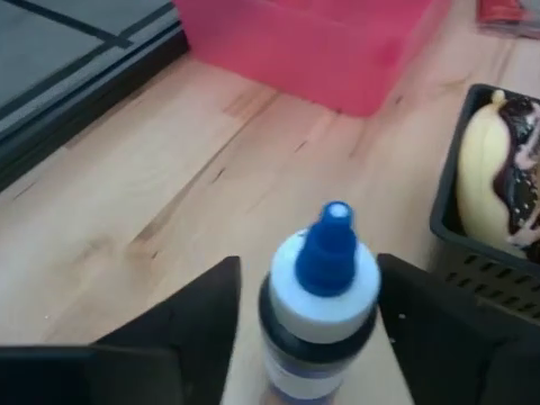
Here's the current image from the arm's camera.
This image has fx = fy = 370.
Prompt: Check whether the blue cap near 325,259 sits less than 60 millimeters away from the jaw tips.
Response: Yes

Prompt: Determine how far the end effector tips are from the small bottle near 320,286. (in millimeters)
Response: 30 millimeters

